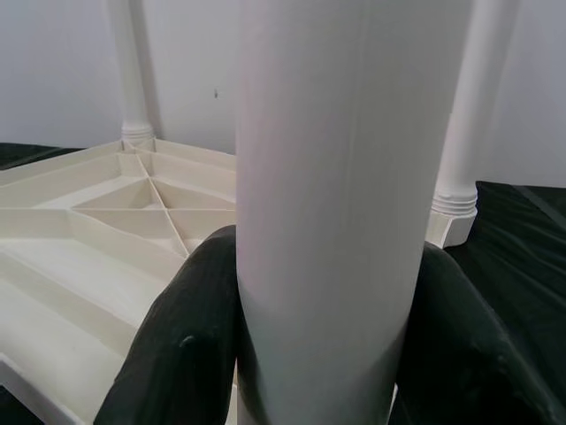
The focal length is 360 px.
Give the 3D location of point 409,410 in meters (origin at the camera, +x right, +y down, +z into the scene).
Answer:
(0.023, 0.037, 0.063)

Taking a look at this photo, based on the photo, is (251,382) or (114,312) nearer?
(251,382)

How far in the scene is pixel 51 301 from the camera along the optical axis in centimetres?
25.6

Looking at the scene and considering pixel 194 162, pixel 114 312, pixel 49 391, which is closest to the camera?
pixel 49 391

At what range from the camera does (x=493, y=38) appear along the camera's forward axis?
1.025ft

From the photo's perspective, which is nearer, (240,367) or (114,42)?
(240,367)

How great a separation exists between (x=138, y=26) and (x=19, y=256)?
41.4cm

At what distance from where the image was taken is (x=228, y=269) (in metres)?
0.066

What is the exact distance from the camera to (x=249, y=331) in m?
0.063

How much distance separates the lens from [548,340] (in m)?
0.239

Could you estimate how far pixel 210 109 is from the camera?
0.612 metres

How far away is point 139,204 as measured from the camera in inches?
17.25

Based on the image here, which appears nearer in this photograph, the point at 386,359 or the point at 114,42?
the point at 386,359

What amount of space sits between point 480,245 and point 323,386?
353 mm

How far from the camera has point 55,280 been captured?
0.910 ft

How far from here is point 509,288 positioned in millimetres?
293

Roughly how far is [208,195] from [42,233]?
7.07 inches

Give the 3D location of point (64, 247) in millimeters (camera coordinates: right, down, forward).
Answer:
(-211, 41, 349)

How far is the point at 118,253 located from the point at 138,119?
34.8 cm

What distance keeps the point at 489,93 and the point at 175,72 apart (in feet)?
1.547

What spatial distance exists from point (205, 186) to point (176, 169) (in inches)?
2.79

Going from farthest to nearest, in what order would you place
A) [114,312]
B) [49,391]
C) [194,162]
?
[194,162], [114,312], [49,391]

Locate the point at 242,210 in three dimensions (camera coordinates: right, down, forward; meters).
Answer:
(-0.006, 0.001, 0.060)
